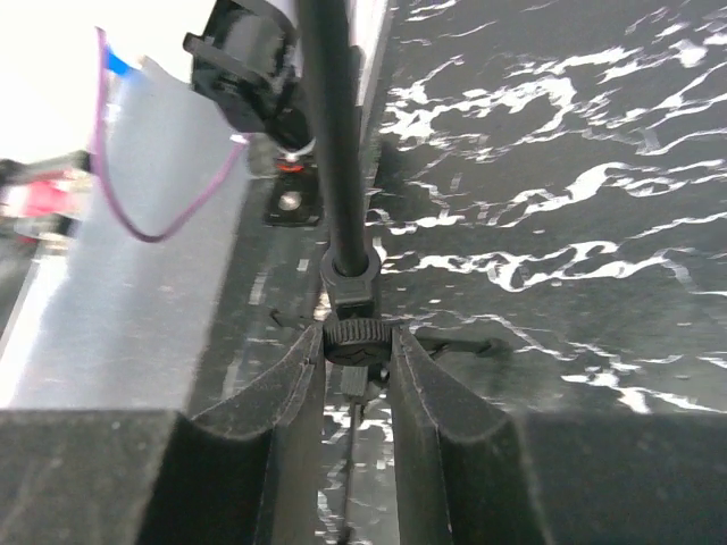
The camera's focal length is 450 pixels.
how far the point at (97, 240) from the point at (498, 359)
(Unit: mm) 592 mm
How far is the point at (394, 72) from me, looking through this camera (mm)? 421 mm
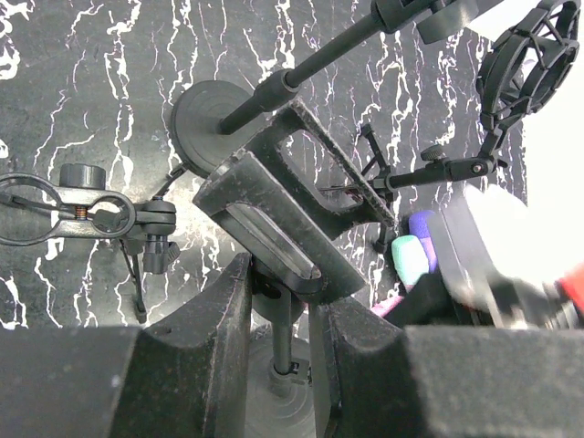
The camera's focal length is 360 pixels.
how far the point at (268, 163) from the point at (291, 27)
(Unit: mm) 422 mm
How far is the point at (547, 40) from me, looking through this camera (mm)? 236 mm
